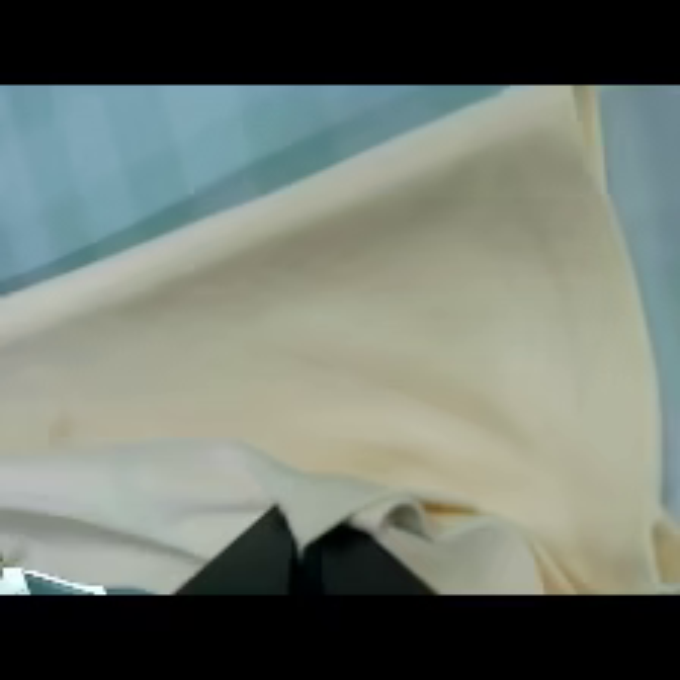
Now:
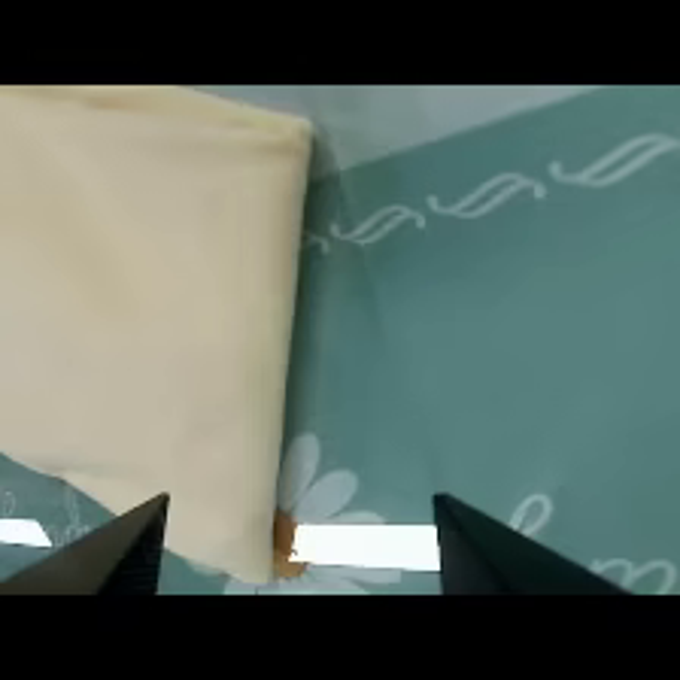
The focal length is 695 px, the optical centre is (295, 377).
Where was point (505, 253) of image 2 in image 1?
out of view
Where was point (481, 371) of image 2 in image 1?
out of view
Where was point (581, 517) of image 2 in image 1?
out of view
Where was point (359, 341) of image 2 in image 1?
out of view
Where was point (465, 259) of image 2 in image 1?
out of view
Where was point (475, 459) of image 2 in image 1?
out of view
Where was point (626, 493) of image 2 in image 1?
out of view
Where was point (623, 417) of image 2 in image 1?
out of view
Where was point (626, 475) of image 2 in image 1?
out of view
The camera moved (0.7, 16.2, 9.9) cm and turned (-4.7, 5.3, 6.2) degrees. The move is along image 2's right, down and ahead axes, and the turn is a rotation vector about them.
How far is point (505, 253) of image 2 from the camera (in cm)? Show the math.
In image 1: out of view, so can't triangulate
Depth ≈ 20.1 cm
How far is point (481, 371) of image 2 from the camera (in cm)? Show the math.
In image 1: out of view, so can't triangulate
Depth ≈ 22.0 cm
